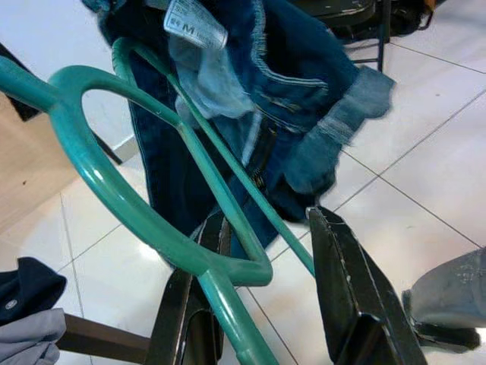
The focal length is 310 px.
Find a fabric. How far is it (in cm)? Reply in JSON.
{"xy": [33, 288], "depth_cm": 37.7}
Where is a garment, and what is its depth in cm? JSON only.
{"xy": [27, 338], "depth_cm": 35.1}
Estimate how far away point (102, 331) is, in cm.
53.4
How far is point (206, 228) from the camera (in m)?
0.096
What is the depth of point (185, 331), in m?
0.066
